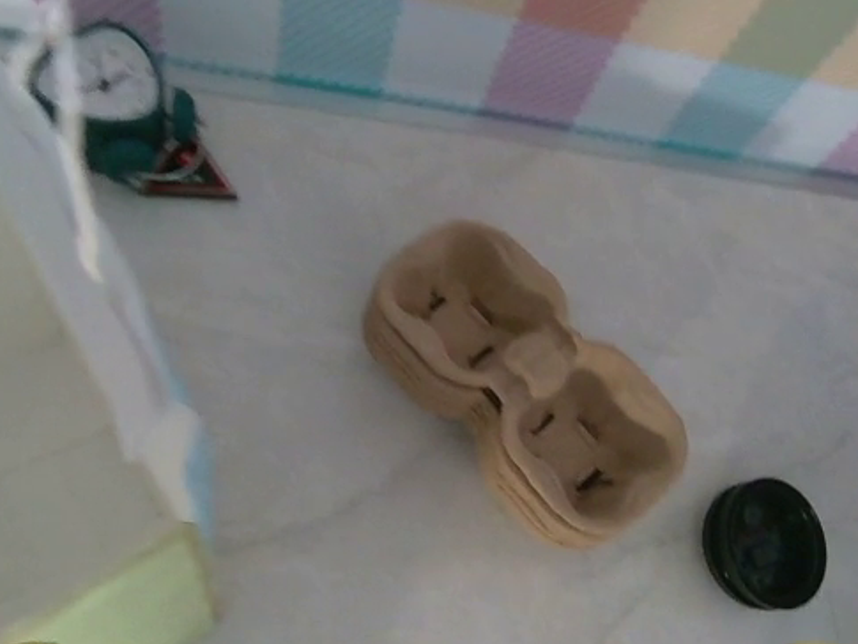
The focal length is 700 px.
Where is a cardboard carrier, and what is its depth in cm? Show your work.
Location: (526, 404)
Endpoints: (404, 248), (643, 514)
Apparent span = sqrt((643 - 404)^2 + (514 - 248)^2) = 358 px
Physical span ≈ 21.0 cm
Distance = focal length * physical span / apparent span = 700 * 21.0 / 358 = 41.1 cm
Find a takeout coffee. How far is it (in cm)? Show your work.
Location: (765, 544)
Endpoints: (750, 482), (778, 609)
Apparent span = sqrt((778 - 750)^2 + (609 - 482)^2) = 130 px
Physical span ≈ 8.9 cm
Distance = focal length * physical span / apparent span = 700 * 8.9 / 130 = 47.9 cm
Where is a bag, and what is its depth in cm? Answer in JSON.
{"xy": [22, 506], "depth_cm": 40.3}
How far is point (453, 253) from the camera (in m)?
0.443
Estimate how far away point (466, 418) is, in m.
0.436
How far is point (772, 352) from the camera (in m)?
0.579
